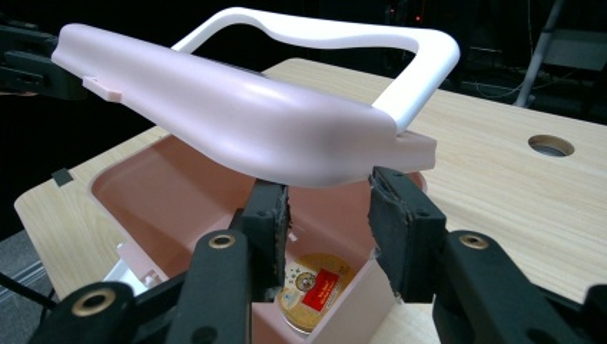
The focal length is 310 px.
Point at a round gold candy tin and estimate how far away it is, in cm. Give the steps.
Pixel: (319, 275)
Edge pixels: (285, 317), (332, 255)
Span in pixels = sqrt((332 - 285)**2 + (317 - 255)**2) = 78 px
Physical span ~ 6.6 cm
Distance = focal length * physical span / span in pixels = 310 * 6.6 / 78 = 26.2 cm
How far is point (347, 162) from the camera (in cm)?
9.6
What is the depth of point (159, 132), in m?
0.545
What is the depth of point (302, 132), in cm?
8.5
